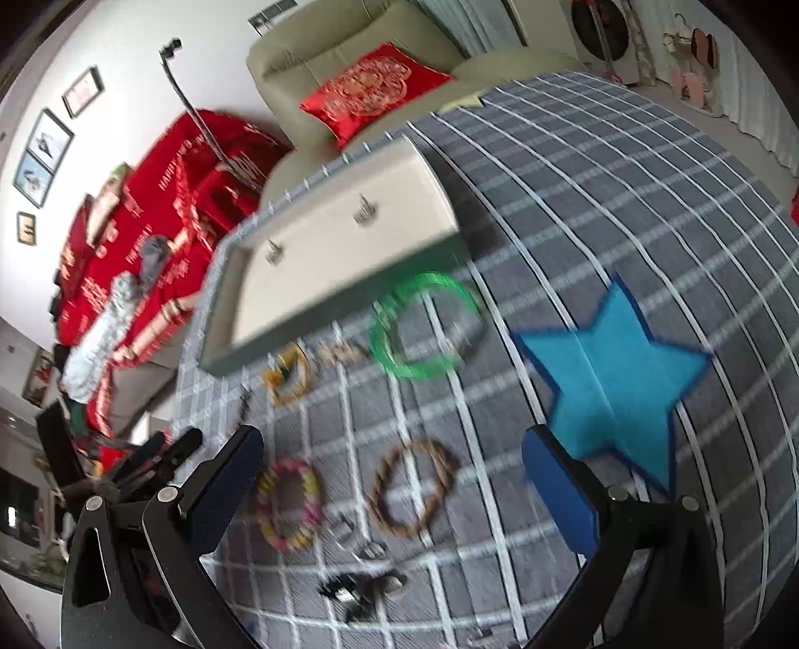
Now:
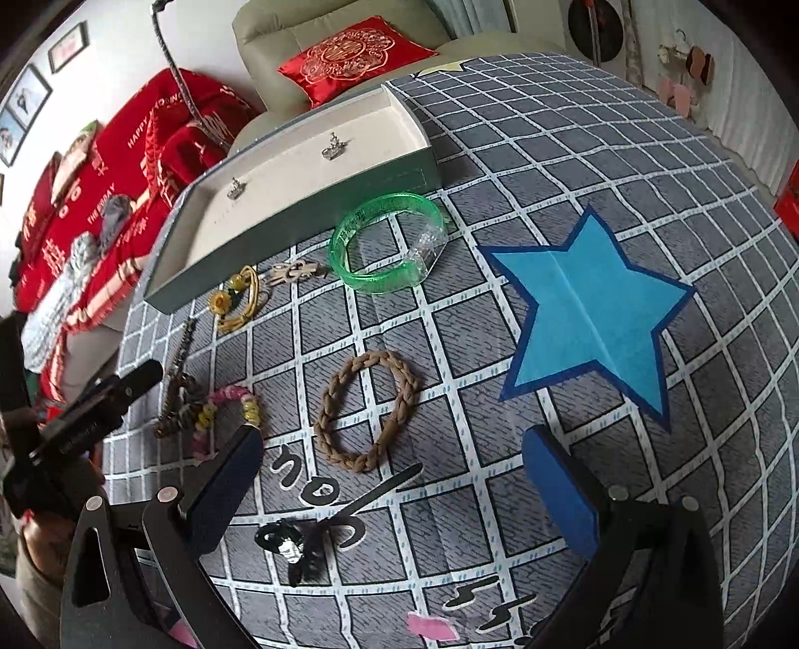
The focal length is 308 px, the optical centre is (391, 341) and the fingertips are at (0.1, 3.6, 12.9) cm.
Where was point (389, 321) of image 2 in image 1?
[428, 406]
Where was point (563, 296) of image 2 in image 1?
[585, 382]
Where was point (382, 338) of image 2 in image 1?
[423, 427]
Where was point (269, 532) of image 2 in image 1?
[327, 581]
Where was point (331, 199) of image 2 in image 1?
[368, 284]
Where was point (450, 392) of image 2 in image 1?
[480, 474]
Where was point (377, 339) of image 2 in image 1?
[419, 428]
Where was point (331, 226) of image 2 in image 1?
[370, 302]
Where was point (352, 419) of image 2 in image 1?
[399, 496]
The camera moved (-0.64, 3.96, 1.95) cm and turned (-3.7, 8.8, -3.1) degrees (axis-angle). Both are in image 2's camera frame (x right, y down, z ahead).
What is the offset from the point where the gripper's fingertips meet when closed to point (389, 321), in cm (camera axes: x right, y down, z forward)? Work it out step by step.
Same point in image 1: (428, 406)
Lens distortion: small
With the camera's turn undone = (428, 406) rotated by (3.7, -8.8, 3.1) degrees = (377, 386)
Parallax in y = 386 - 321 = 65 px
Pixels from centre = 386 - 341 = 45 px
Depth = (focal length · move down - pixels from centre · move ahead) / parallax = (308 · 3.96 - 45 · 1.95) / 65 = (1219.68 - 87.75) / 65 = 1131.93 / 65 = 17.4 cm
Right of the camera = (x - centre x) · depth / focal length = (389 - 391) · 17.4 / 308 = -0.1 cm
Down from the camera = (y - centre y) · depth / focal length = (321 - 341) · 17.4 / 308 = -1.1 cm
From the fingertips = (right, down, depth) - fingertips = (-0.1, -1.1, 17.4) - (0.1, 3.6, 12.9) = (-0.2, -4.7, 4.5) cm
Between the fingers? no
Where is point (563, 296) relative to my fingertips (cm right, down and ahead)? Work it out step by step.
Same point in image 1: (585, 382)
Lens distortion: too large to triangulate
Depth by eye ≈ 13.8 cm
Right of the camera ≈ 8.7 cm
Down from the camera ≈ -2.3 cm
From the fingertips = (right, down, depth) - fingertips = (8.7, -2.3, 13.8) - (0.1, 3.6, 12.9) = (8.6, -5.9, 0.9) cm
Between the fingers? no
